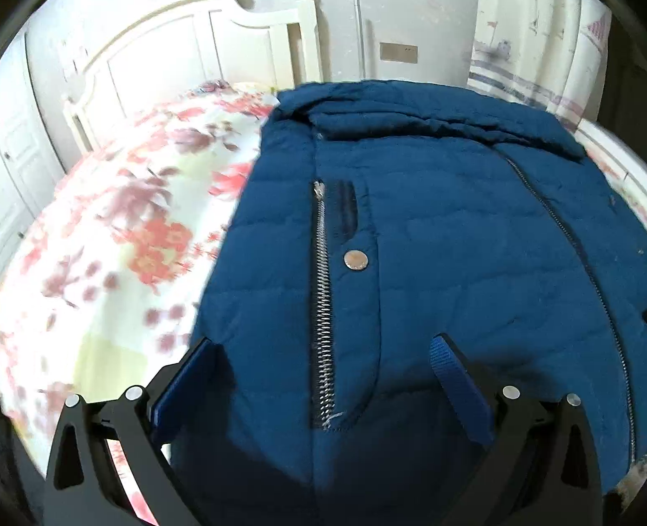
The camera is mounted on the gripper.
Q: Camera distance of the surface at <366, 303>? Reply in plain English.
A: The surface at <366, 303> appears at a camera distance of 12.0 cm.
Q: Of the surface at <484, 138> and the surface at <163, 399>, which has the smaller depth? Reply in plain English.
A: Between the surface at <484, 138> and the surface at <163, 399>, the one closer to the camera is the surface at <163, 399>.
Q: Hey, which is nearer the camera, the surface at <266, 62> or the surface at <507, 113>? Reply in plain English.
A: Comparing how far the surface at <266, 62> and the surface at <507, 113> are from the camera, the nearer is the surface at <507, 113>.
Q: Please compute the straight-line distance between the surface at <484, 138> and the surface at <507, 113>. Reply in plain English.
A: The distance separating the surface at <484, 138> and the surface at <507, 113> is roughly 8.9 cm.
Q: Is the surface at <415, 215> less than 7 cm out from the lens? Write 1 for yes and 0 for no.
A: 0
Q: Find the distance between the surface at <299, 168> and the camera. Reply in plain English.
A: Seen from the camera, the surface at <299, 168> lies at a depth of 20.5 cm.
